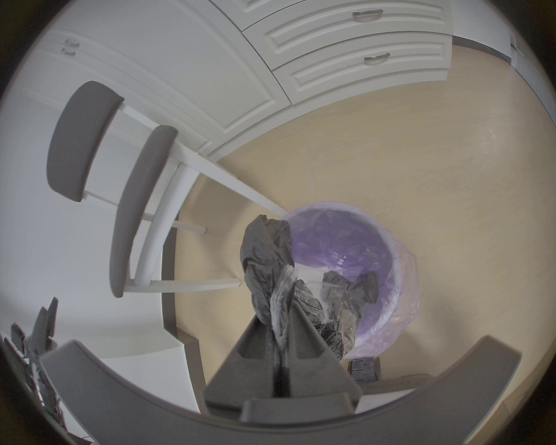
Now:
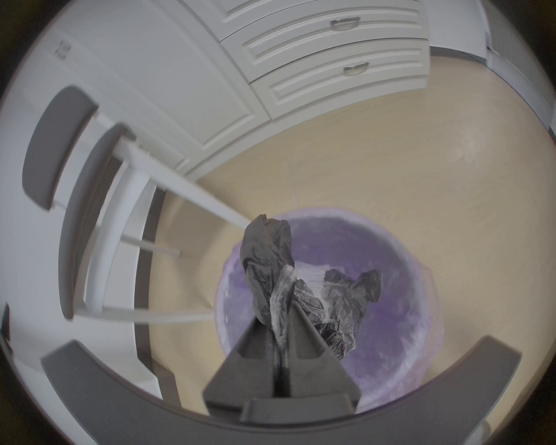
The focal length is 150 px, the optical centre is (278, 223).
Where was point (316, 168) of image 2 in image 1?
[334, 156]
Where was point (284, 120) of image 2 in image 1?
[304, 105]
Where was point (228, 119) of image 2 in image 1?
[250, 104]
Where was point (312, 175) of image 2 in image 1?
[330, 162]
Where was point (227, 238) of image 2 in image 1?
[251, 216]
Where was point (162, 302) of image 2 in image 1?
[188, 274]
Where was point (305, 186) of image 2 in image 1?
[323, 173]
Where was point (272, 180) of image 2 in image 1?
[293, 164]
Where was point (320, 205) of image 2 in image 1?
[335, 191]
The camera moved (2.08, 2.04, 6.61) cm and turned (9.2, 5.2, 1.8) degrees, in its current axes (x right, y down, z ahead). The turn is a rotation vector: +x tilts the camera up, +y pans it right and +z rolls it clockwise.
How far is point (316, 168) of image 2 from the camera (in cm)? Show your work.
Match in image 1: (334, 156)
Lens distortion: too large to triangulate
Depth by eye ≈ 48.1 cm
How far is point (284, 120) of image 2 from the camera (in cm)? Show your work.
Match in image 1: (304, 105)
Lens distortion: too large to triangulate
Depth by eye ≈ 58.7 cm
